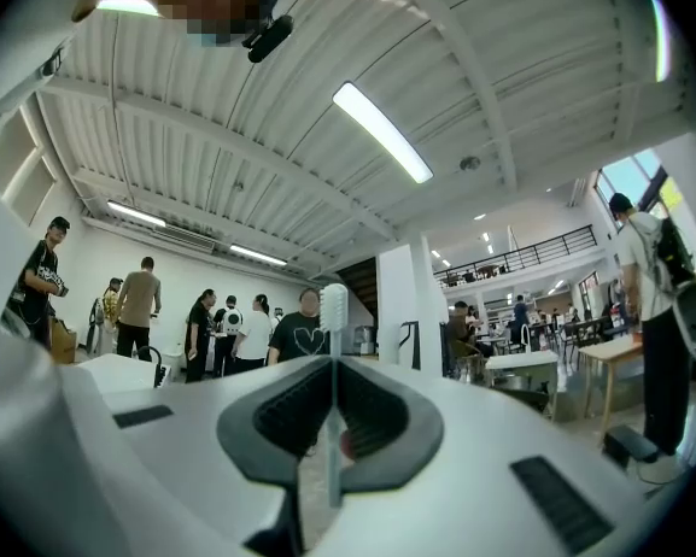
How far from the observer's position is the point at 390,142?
47.26 inches

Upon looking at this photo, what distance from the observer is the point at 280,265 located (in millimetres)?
4004

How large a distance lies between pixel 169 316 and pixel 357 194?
159.92 inches

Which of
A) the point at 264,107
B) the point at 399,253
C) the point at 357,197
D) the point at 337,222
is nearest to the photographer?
the point at 264,107

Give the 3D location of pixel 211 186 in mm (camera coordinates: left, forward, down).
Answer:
(1757, 1826, -1191)

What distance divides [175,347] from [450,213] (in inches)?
206.32

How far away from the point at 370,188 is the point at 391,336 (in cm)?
221.8

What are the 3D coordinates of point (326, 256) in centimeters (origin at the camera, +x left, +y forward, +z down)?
(45.8, 379.9, -47.2)

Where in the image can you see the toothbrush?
(334, 308)

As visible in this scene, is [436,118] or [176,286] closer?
[436,118]

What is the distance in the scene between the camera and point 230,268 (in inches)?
138.16

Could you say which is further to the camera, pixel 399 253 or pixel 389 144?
pixel 399 253

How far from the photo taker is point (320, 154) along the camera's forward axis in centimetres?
159.9

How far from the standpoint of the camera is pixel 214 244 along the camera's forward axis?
295.4cm

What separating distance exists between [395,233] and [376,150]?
146.1 centimetres

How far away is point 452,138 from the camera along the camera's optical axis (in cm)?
134.6

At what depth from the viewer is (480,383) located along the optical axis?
205.5cm

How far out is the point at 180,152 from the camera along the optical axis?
1.27 meters
